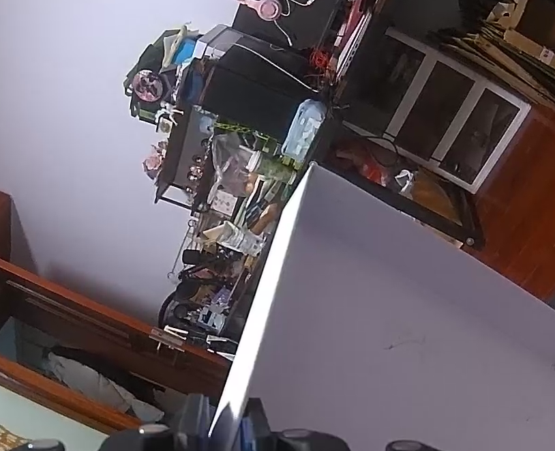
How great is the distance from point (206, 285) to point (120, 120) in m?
0.906

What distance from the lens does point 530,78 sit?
1.407 meters

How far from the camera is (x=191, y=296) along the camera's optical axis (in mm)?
2494

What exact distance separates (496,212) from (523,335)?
1.658 m

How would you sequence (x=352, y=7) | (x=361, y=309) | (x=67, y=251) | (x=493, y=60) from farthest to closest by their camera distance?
1. (x=67, y=251)
2. (x=352, y=7)
3. (x=493, y=60)
4. (x=361, y=309)

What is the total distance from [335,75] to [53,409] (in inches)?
68.61

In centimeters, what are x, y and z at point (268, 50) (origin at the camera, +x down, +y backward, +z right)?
(-67.2, -186.6, -2.4)

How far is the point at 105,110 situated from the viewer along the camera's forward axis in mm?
2280

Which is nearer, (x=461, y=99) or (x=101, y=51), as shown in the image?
(x=461, y=99)

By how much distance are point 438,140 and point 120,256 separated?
5.909 ft

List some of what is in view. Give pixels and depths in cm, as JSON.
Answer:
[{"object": "white box", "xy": [371, 314], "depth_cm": 21.3}]

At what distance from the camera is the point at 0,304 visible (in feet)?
9.488

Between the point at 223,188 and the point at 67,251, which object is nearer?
the point at 223,188

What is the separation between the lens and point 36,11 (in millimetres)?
2057

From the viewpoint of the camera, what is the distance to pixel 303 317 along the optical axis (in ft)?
0.638

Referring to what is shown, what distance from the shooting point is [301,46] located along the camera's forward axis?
6.099 ft

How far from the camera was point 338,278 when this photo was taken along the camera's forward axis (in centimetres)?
21.8

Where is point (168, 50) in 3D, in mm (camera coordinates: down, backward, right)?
(-699, -1887, -410)
